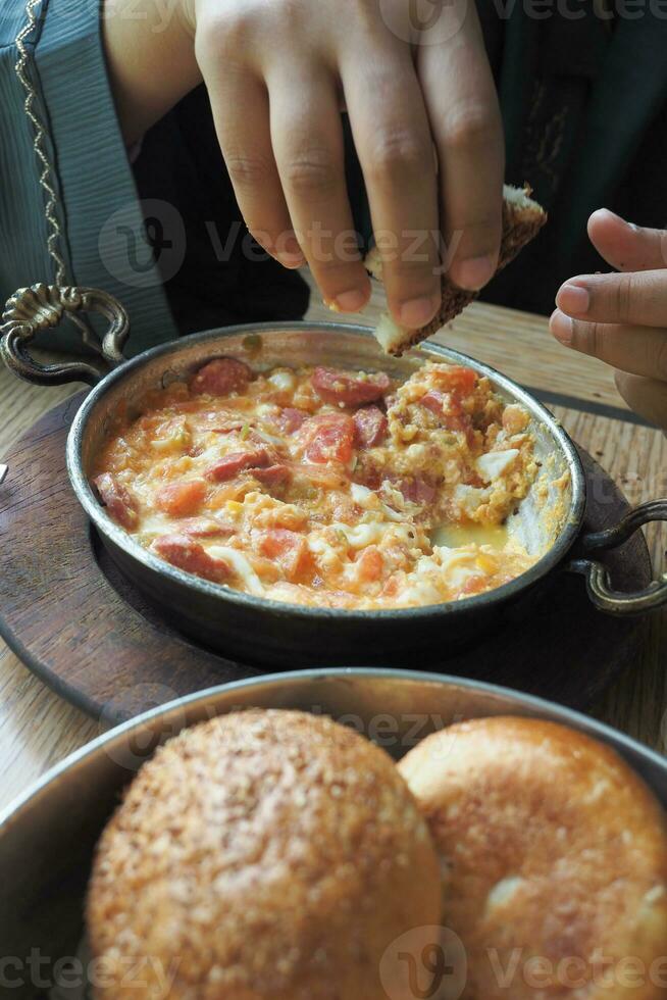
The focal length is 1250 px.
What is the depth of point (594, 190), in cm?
60.6
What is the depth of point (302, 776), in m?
0.25
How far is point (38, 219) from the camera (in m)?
0.48
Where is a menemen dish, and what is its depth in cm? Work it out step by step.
Location: (324, 483)
Opposite edges: (95, 467), (526, 492)
Apparent size = √((526 - 95)² + (492 - 467)²) = 432 px
Real size ≈ 14.5 cm
Depth = focal length · real size / apparent size = 1250 · 14.5 / 432 = 42.0 cm
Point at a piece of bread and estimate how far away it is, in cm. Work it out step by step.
Location: (457, 297)
Opposite edges: (381, 344), (539, 205)
Apparent size = √((539 - 381)² + (344 - 205)²) = 210 px
Real size ≈ 6.5 cm
Depth = focal length · real size / apparent size = 1250 · 6.5 / 210 = 38.7 cm
